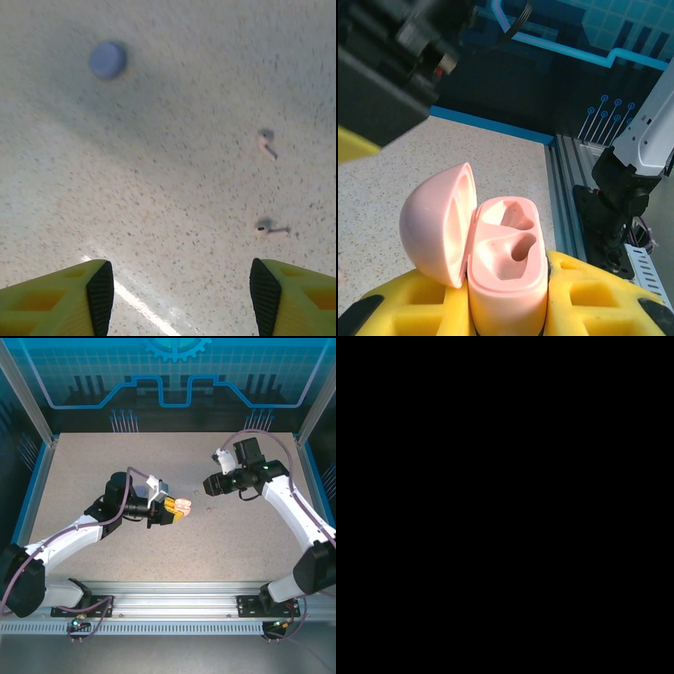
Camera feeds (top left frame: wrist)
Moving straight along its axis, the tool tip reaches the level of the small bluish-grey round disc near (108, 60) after 30.7 cm.
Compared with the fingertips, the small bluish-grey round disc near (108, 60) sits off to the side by 9.1 cm to the left.
